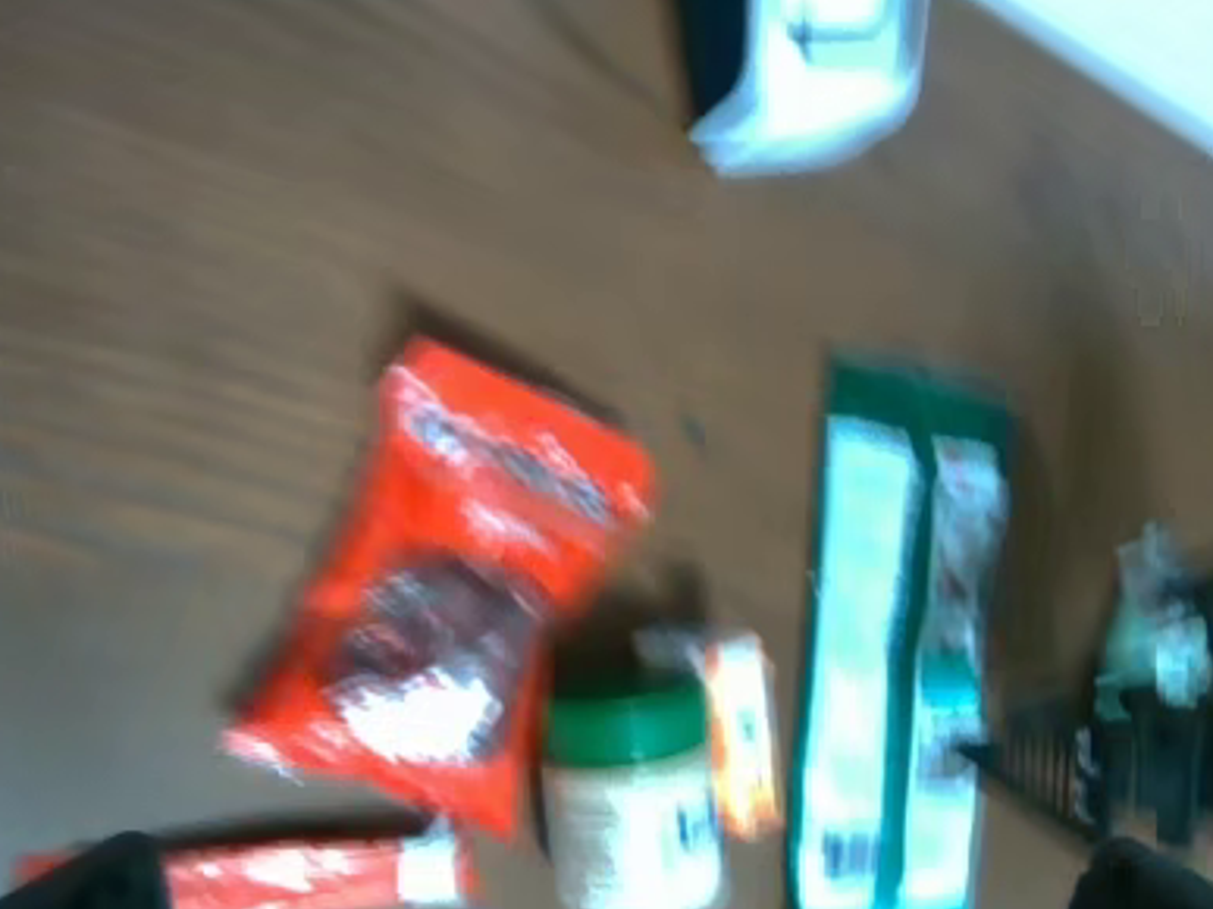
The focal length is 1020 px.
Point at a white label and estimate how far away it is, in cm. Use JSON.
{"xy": [637, 841], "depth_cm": 37.1}
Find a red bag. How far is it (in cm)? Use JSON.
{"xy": [496, 512], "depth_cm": 36.9}
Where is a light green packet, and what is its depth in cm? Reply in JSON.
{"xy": [913, 430], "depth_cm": 53.6}
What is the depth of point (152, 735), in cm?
33.4
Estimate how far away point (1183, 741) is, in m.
0.430
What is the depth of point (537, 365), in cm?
41.4
